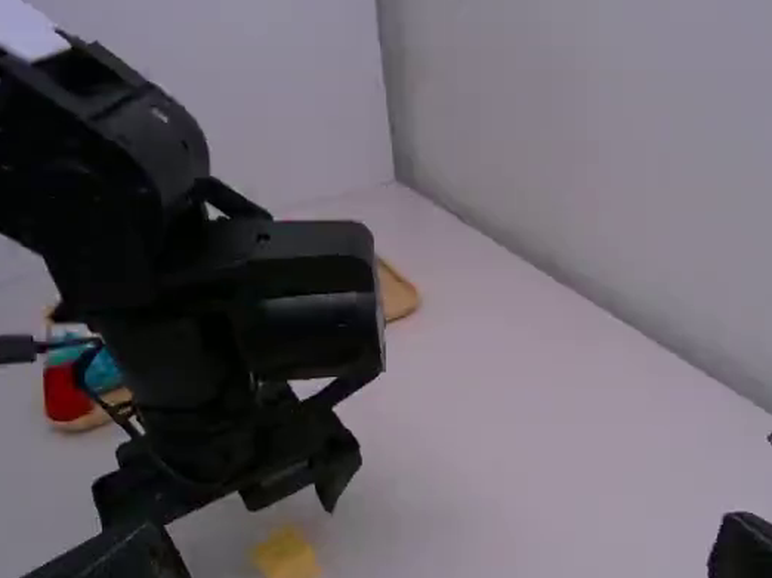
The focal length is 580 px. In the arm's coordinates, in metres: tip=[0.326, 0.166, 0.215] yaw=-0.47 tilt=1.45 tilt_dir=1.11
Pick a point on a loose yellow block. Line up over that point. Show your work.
Loose yellow block: at (284, 559)
Where the gripper would land: below the image
Offset right in the image ≈ -0.112 m
Offset up in the image ≈ 0.173 m
Image right, in the arm's axes = (cos(yaw), sin(yaw)) = (cos(-0.47), sin(-0.47)) = (0.892, -0.453)
Image up, in the arm's axes = (-sin(yaw), cos(yaw)) = (0.453, 0.892)
Move = offset right · image right + offset up · image up = -0.112 · (0.892, -0.453) + 0.173 · (0.453, 0.892) = (-0.022, 0.205) m
Goal = tip + move = (0.326, 0.166) + (-0.022, 0.205) = (0.304, 0.371) m
Distance to move = √((-0.022)² + 0.205²) = 0.206 m
Lined up to begin with (within 0.02 m)? 0.206 ≥ 0.02, so no
